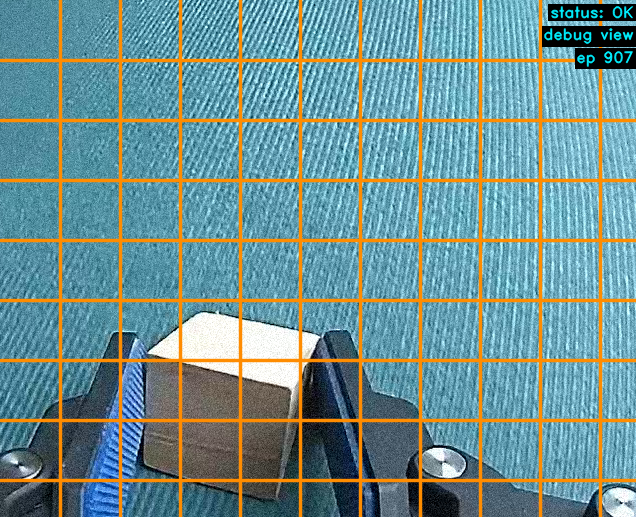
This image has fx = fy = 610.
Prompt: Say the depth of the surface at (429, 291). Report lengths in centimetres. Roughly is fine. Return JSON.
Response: {"value_cm": 14}

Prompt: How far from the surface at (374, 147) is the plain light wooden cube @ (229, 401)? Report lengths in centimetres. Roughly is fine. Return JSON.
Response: {"value_cm": 9}

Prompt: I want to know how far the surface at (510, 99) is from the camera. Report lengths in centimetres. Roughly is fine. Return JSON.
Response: {"value_cm": 18}

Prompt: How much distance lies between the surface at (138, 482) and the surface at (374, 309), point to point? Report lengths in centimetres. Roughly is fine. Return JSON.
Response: {"value_cm": 6}

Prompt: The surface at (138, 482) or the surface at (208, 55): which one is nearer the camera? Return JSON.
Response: {"value": "surface at (138, 482)"}

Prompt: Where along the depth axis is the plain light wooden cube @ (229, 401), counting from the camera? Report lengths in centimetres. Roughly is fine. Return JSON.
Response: {"value_cm": 11}

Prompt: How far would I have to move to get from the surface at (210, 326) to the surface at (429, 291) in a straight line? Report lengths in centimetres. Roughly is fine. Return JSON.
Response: {"value_cm": 5}

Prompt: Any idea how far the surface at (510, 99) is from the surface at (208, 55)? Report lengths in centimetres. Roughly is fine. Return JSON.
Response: {"value_cm": 10}

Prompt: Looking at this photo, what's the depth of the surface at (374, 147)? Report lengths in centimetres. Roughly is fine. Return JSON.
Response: {"value_cm": 17}

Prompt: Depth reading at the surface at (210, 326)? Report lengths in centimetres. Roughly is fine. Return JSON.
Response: {"value_cm": 12}

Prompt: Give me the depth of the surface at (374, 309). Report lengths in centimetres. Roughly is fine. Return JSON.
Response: {"value_cm": 14}

